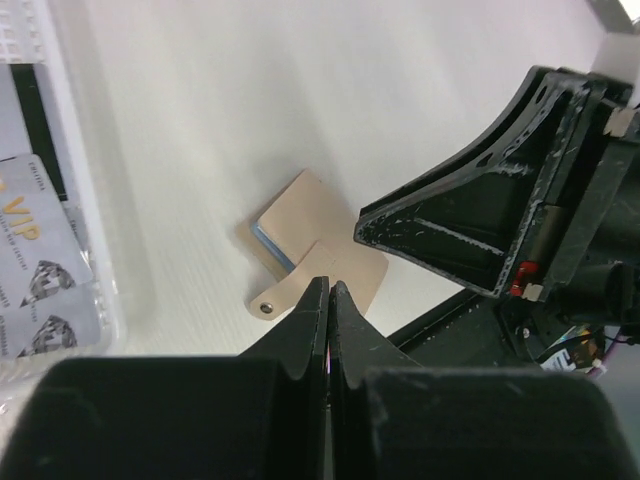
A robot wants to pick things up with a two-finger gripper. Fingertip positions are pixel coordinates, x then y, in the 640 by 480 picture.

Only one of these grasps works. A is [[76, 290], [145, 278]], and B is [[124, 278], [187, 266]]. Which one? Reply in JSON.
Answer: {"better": "A", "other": "finger_hits_object"}

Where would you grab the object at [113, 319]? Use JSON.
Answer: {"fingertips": [[83, 279], [136, 267]]}

